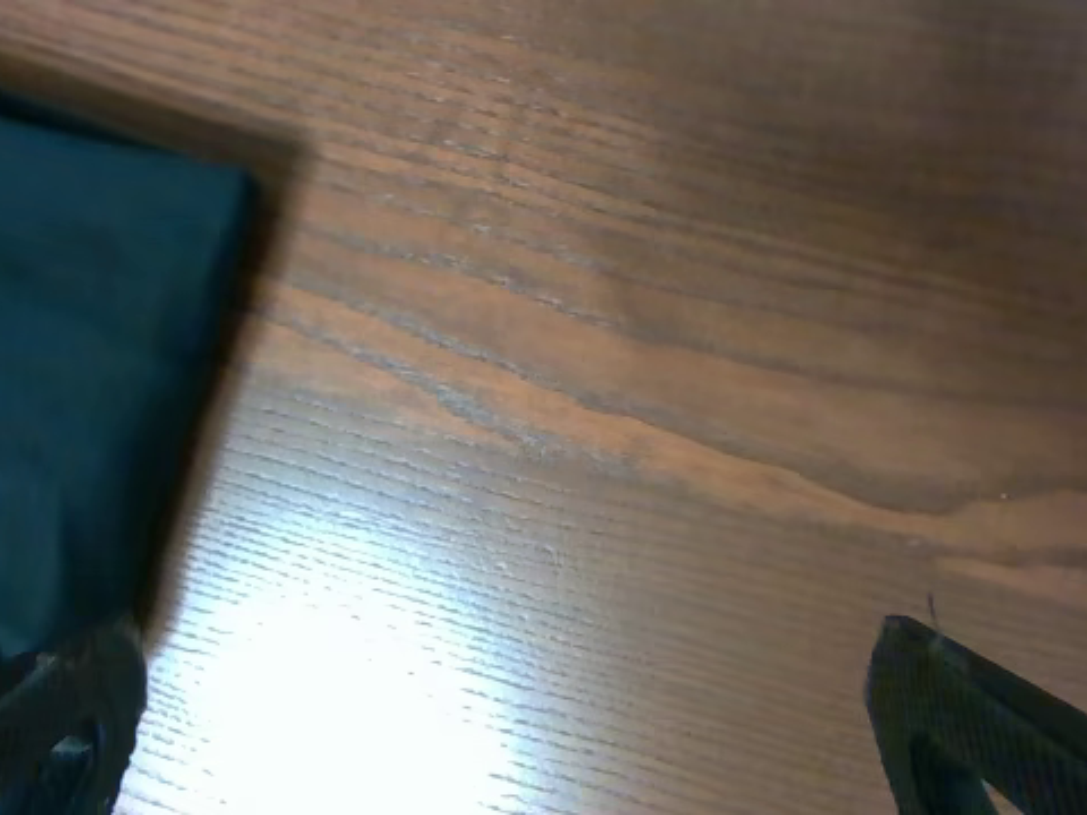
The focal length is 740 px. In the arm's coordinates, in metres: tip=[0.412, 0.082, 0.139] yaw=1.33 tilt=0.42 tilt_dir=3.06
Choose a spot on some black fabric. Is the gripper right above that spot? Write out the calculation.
Black fabric: at (14, 247)
Where the gripper would land: (536, 506)
Gap right in the picture ≈ -0.170 m
Gap up in the picture ≈ 0.085 m
Picture right, in the arm's axes = (cos(yaw), sin(yaw)) = (cos(1.33), sin(1.33)) = (0.238, 0.971)
Picture up, in the arm's axes = (-sin(yaw), cos(yaw)) = (-0.971, 0.238)
Move = gap right × picture right + gap up × picture up = -0.170 × (0.238, 0.971) + 0.085 × (-0.971, 0.238) = (-0.123, -0.145) m
New position = tip + move = (0.412, 0.082) + (-0.123, -0.145) = (0.289, -0.063) m
Length of the move = √((-0.123)² + (-0.145)²) = 0.190 m
Lined up (within 0.02 m)? 0.190 ≥ 0.02, so no
